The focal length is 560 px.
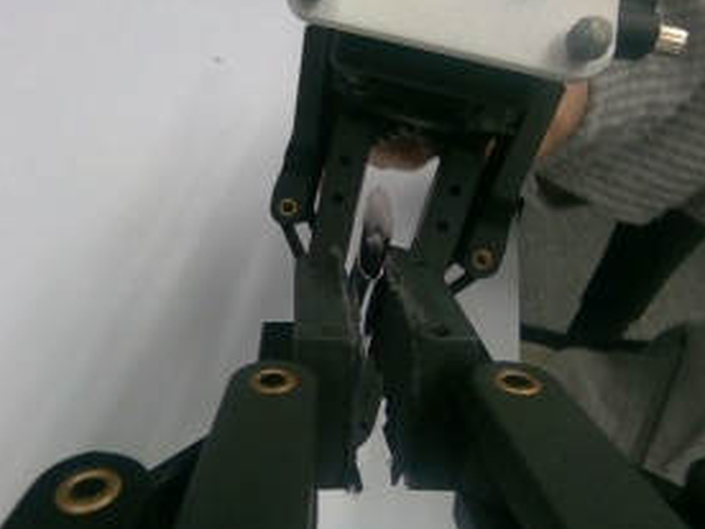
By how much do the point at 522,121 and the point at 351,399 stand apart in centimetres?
10.5

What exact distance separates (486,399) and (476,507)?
0.049 ft

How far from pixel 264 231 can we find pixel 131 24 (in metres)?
0.225

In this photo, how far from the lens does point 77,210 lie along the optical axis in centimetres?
30.3

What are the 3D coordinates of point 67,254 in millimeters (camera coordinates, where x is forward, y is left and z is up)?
(286, 153, 5)

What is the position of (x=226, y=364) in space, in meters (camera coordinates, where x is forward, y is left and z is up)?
(0.270, 0.063, -0.049)

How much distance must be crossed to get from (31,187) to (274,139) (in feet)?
0.503

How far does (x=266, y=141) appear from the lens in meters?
0.370

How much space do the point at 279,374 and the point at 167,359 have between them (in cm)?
20.9

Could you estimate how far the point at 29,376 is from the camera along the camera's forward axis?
0.244 meters

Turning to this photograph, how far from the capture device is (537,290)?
4.216 ft

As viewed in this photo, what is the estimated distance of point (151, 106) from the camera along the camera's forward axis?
1.201 ft

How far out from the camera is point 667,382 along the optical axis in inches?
16.35

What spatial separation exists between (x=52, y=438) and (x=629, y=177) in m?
0.295

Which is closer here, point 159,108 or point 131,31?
point 159,108

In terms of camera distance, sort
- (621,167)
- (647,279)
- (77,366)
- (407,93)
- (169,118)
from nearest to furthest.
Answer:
(407,93) → (77,366) → (621,167) → (169,118) → (647,279)

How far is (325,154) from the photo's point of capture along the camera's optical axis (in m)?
0.162

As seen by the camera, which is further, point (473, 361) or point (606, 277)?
point (606, 277)

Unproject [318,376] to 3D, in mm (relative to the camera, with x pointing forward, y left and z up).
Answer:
(80, 5, -16)

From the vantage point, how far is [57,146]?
1.075 ft

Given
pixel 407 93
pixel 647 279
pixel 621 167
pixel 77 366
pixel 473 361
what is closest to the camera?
pixel 473 361

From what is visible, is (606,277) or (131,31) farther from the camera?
(606,277)

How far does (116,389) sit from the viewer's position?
25.0 cm
